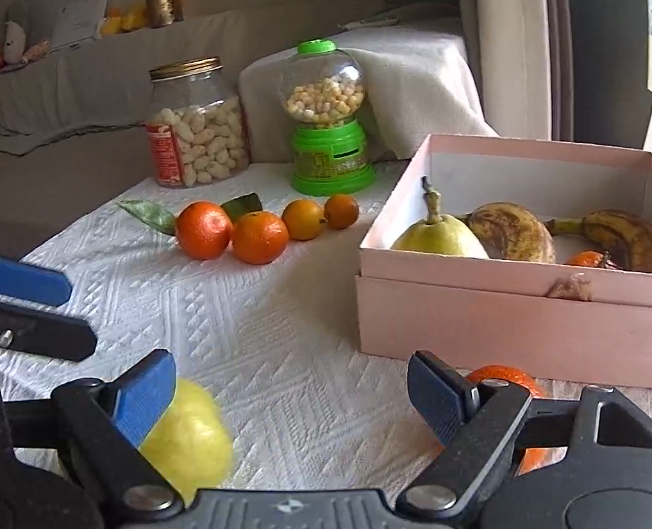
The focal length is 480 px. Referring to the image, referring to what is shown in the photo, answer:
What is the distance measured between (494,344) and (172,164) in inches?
16.73

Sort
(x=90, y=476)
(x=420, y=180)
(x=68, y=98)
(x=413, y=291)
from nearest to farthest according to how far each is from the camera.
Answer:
(x=90, y=476) < (x=413, y=291) < (x=420, y=180) < (x=68, y=98)

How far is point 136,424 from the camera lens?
104 millimetres

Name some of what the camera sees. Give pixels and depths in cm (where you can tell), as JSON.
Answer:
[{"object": "yellow-green fruit", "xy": [192, 438], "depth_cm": 15.7}, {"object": "open pink box", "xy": [528, 326], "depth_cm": 22.0}, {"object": "pear", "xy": [438, 239], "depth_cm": 24.3}, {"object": "single orange", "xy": [509, 377]}]

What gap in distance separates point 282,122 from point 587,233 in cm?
35.3

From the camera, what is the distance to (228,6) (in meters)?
1.309

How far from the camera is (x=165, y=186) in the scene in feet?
1.799

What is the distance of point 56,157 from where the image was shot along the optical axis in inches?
43.68

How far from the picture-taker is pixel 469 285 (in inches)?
8.77

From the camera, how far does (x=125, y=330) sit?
1.007 feet

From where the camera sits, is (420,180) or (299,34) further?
(299,34)

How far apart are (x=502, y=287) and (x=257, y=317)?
16.0cm

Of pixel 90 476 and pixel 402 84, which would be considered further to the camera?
pixel 402 84

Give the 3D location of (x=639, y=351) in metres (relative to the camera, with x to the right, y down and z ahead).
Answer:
(0.160, 0.045, 0.202)

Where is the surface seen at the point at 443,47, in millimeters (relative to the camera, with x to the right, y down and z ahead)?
(136, -241, 486)

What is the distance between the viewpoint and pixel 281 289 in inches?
13.20

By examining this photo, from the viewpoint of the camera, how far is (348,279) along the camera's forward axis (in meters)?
0.336

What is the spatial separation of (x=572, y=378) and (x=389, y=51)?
0.380 metres
